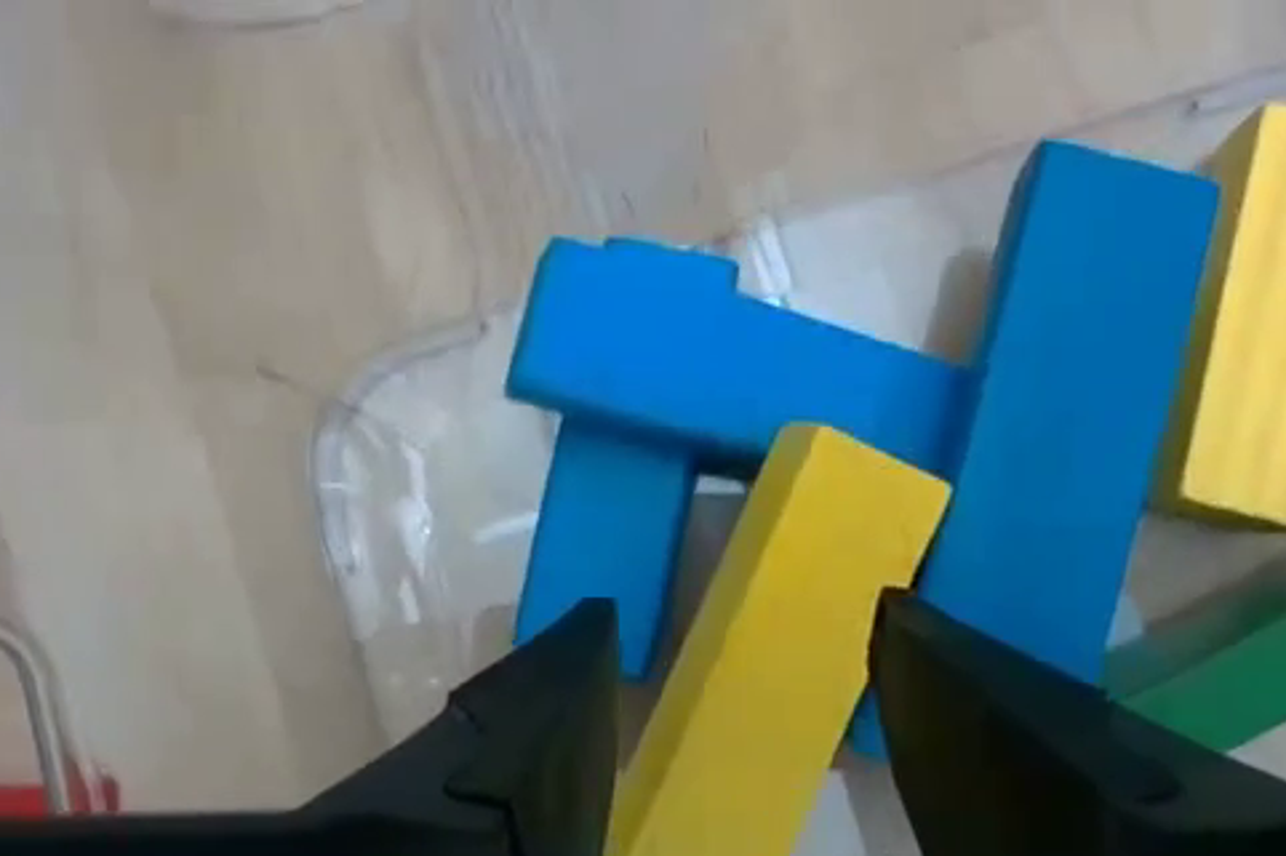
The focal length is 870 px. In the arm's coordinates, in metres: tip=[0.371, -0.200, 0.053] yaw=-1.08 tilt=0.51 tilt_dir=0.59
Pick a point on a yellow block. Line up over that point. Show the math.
Yellow block: pixel (772, 665)
Where the gripper would land: (742, 627)
Offset right in the image ≈ 0.005 m
Offset up in the image ≈ -0.005 m
Image right, in the arm's axes = (cos(yaw), sin(yaw)) = (cos(-1.08), sin(-1.08)) = (0.471, -0.882)
Image up, in the arm's axes = (-sin(yaw), cos(yaw)) = (0.882, 0.471)
Move = offset right × image right + offset up × image up = 0.005 × (0.471, -0.882) + (-0.005) × (0.882, 0.471) = (-0.002, -0.007) m
Goal = tip + move = (0.371, -0.200) + (-0.002, -0.007) = (0.369, -0.207) m
Distance to move = √((-0.002)² + (-0.007)²) = 0.007 m
Lined up before moving (within 0.02 m)? 0.007 < 0.02, so yes
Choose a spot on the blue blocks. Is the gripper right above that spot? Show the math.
Blue blocks: pixel (716, 374)
Where the gripper would land: (742, 627)
Offset right in the image ≈ -0.003 m
Offset up in the image ≈ 0.040 m
Image right, in the arm's axes = (cos(yaw), sin(yaw)) = (cos(-1.08), sin(-1.08)) = (0.471, -0.882)
Image up, in the arm's axes = (-sin(yaw), cos(yaw)) = (0.882, 0.471)
Move = offset right × image right + offset up × image up = -0.003 × (0.471, -0.882) + 0.040 × (0.882, 0.471) = (0.034, 0.021) m
Goal = tip + move = (0.371, -0.200) + (0.034, 0.021) = (0.405, -0.179) m
Distance to move = √(0.034² + 0.021²) = 0.040 m
Lined up (within 0.02 m)? 0.040 ≥ 0.02, so no
